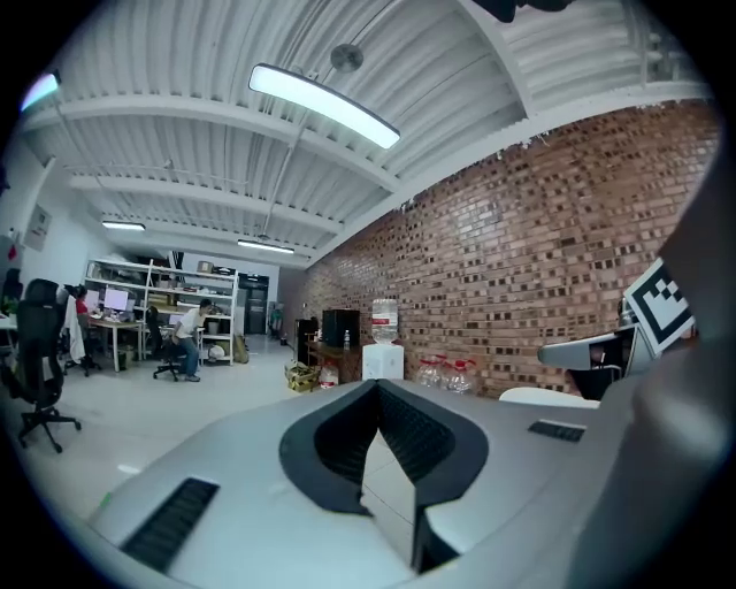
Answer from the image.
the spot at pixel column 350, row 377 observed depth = 2.5 m
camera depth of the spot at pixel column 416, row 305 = 1.7 m
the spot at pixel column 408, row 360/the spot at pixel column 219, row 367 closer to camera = The spot at pixel column 408, row 360
